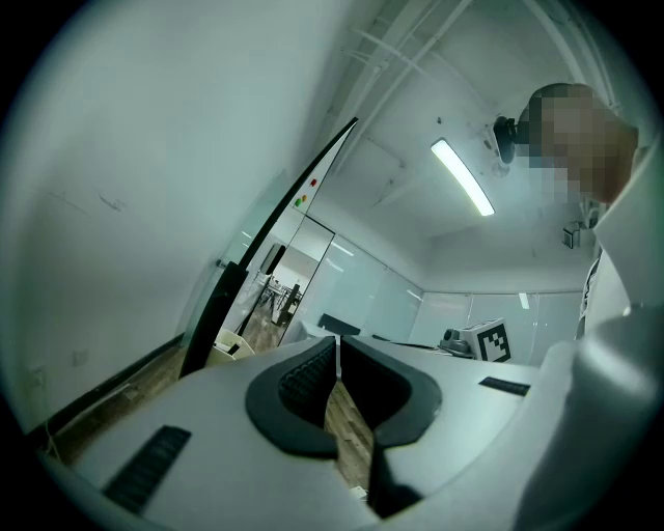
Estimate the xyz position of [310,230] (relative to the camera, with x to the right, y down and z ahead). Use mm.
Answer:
(-391, -543, 2617)

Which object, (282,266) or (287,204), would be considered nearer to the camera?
(287,204)

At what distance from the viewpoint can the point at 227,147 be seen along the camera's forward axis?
0.738 meters

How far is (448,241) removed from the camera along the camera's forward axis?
9.948 feet

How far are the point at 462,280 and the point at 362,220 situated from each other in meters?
2.198

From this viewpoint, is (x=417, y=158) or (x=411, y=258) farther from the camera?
(x=411, y=258)

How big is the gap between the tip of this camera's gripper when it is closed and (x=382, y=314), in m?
2.911

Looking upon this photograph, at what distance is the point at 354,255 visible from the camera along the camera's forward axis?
2.721m

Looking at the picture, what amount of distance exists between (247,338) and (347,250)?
229.0cm

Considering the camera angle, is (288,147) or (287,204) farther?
(288,147)

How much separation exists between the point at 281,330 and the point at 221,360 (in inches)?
126.49

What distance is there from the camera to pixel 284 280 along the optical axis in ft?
8.676

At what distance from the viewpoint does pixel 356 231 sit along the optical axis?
9.081 ft

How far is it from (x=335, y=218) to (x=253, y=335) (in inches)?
101.99

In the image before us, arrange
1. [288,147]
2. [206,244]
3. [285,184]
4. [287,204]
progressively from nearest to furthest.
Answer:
[287,204] → [206,244] → [288,147] → [285,184]

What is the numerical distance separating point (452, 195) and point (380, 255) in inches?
65.08

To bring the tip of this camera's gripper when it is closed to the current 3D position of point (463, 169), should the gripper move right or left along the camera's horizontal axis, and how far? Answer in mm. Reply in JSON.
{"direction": "right", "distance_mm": 1278}

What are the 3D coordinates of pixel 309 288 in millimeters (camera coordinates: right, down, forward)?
(-377, 415, 2418)

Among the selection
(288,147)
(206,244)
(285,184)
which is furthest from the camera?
(285,184)

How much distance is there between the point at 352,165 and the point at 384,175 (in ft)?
1.957

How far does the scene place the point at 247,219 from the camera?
1.598 m

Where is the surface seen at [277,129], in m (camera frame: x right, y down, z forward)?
(-0.498, -1.186, 1.096)

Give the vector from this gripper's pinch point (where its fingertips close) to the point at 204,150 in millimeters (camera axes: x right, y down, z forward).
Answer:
(-690, -646, 473)

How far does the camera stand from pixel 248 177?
1183 mm

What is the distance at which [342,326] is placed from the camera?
2.459 meters

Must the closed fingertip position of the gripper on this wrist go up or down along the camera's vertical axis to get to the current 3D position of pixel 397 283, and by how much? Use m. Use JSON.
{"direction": "down", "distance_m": 0.361}

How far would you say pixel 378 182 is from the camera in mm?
2621
